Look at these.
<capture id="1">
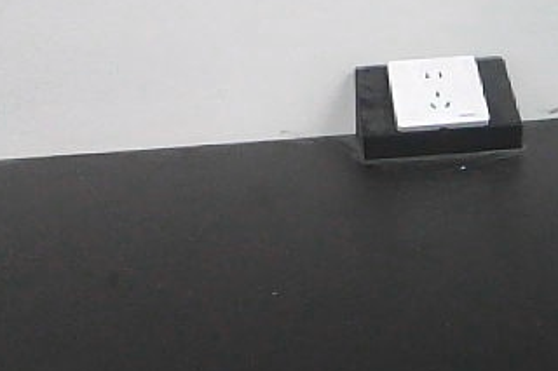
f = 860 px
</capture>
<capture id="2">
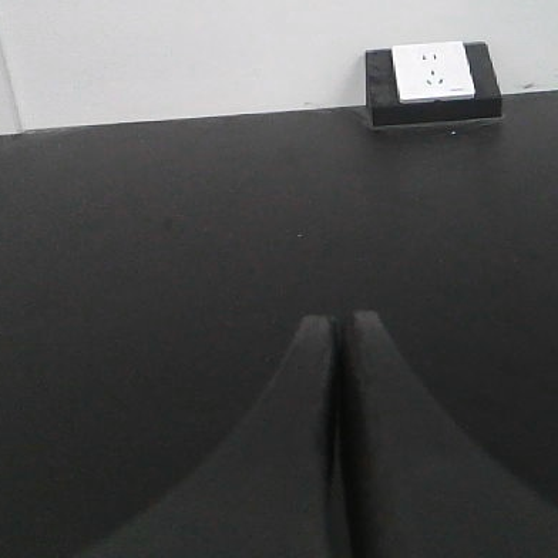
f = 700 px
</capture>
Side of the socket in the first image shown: right.
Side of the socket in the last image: right.
